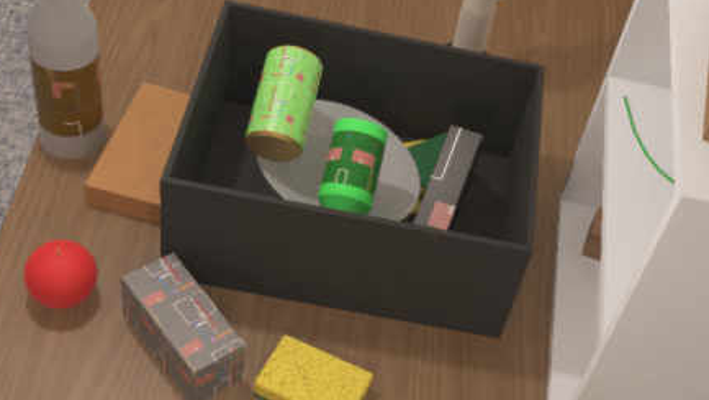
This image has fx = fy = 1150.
<question>Let me know the depth of the bottle @ x=64, y=59.</question>
<answer>about 1.33m</answer>
<question>How far away does the box @ x=138, y=154 sit from the point where this was shot?</question>
<answer>about 1.43m</answer>
<question>Is the spot at pixel x=600, y=17 less than 0.9m away from where the picture was taken?</question>
<answer>no</answer>
<question>If you stretched a string from the bottle @ x=64, y=59 straight to the box @ x=138, y=154, how long would it be?</question>
<answer>about 0.15m</answer>
<question>Estimate how far from the lens the spot at pixel x=654, y=86 is.</question>
<answer>about 1.32m</answer>
<question>Q: distance between the spot at pixel x=410, y=187 and the spot at pixel x=194, y=284?</question>
<answer>about 0.29m</answer>
